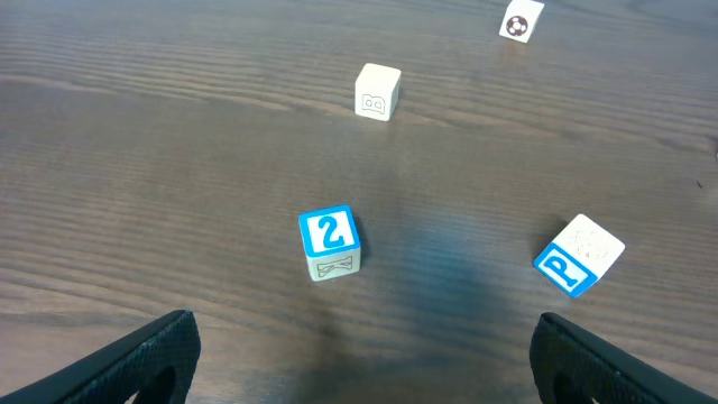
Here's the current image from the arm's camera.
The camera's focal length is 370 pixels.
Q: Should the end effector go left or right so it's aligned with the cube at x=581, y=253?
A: right
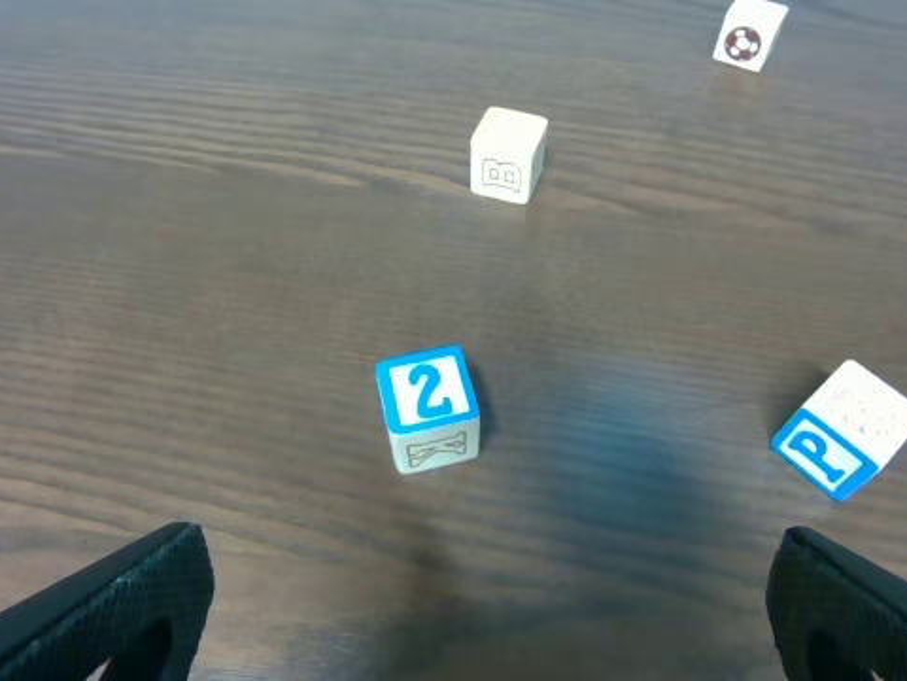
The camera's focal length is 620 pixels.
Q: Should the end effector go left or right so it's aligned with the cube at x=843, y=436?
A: right
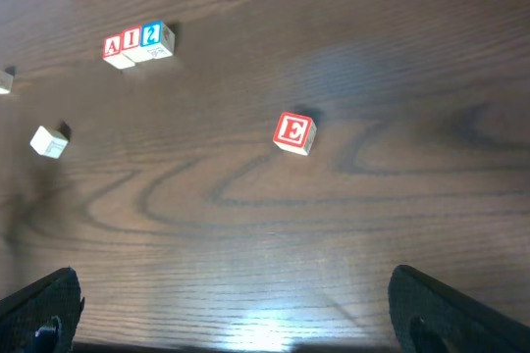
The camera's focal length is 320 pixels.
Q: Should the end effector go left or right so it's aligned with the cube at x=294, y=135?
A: right
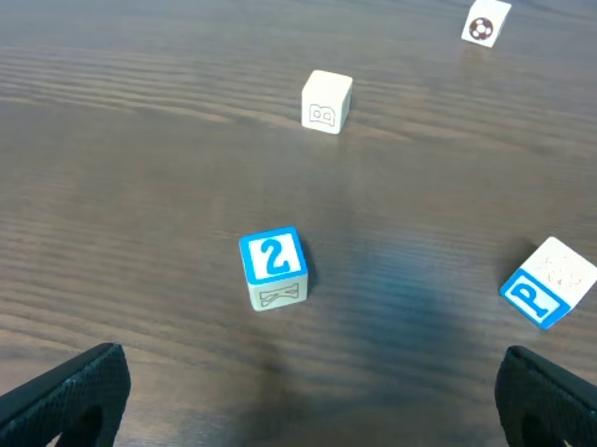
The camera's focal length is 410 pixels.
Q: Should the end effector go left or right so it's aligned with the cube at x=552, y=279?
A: right
